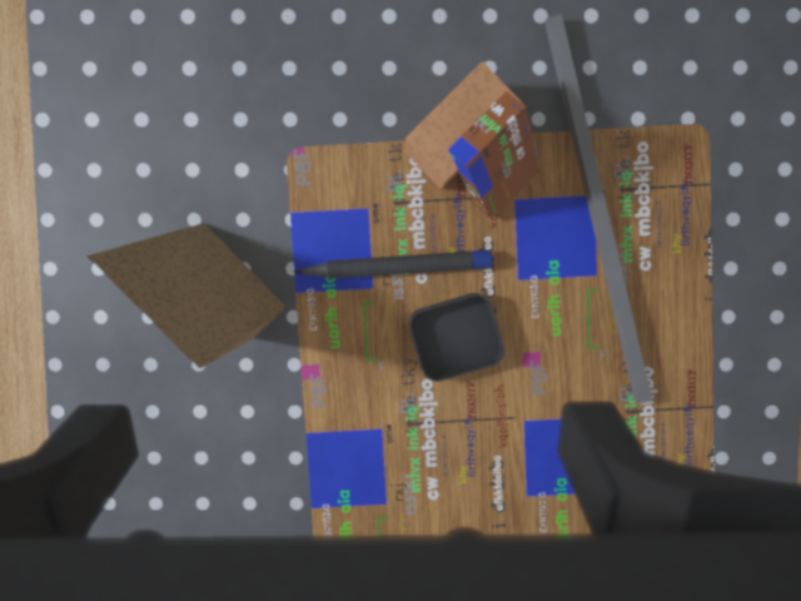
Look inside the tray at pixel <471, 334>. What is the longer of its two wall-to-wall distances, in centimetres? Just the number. 6
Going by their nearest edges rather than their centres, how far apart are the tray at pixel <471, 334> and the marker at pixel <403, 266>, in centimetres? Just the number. 2
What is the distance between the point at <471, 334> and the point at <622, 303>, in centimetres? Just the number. 12
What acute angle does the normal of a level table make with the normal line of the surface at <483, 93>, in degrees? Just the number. 0
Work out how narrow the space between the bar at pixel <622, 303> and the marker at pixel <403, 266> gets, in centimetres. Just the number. 8
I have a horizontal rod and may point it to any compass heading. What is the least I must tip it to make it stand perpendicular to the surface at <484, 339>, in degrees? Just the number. 90
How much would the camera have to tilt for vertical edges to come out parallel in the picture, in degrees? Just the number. 85
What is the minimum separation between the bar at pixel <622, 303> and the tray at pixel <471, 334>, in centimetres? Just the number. 9
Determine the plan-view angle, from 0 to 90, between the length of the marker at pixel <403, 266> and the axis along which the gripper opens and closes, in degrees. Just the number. 4
